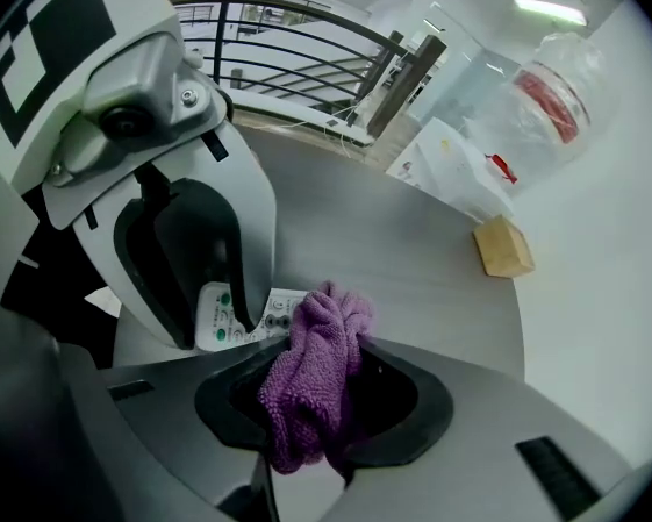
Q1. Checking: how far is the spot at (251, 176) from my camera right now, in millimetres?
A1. Approx. 71 millimetres.

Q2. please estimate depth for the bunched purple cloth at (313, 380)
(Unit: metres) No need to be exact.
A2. Approx. 0.07 metres.

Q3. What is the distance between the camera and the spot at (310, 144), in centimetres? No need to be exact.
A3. Approx. 24 centimetres.

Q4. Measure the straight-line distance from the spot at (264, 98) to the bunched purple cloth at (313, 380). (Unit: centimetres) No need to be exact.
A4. Approx. 196 centimetres.

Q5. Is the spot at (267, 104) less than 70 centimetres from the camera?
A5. No.

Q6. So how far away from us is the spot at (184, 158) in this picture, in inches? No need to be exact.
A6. Approx. 2 inches.

